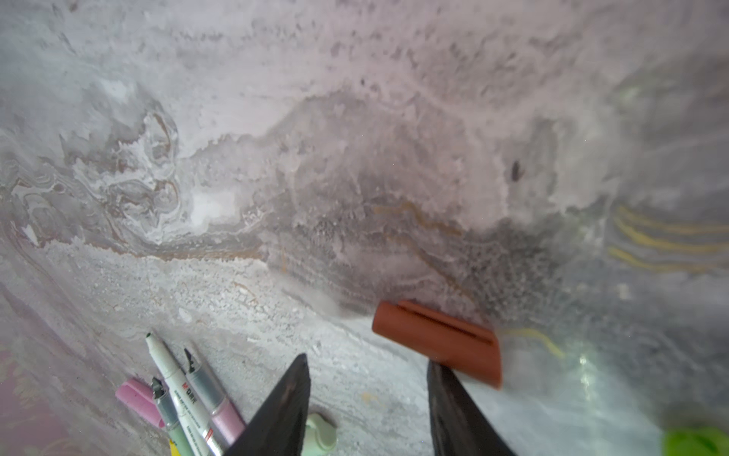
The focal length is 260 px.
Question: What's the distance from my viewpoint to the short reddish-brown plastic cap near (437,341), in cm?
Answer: 8.3 cm

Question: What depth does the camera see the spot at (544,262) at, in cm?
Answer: 7.0 cm

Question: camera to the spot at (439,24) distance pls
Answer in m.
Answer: 0.062 m

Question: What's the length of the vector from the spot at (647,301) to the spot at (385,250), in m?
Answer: 0.069 m

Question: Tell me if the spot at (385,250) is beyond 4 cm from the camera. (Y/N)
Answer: Y

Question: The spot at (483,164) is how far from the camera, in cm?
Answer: 6.8 cm

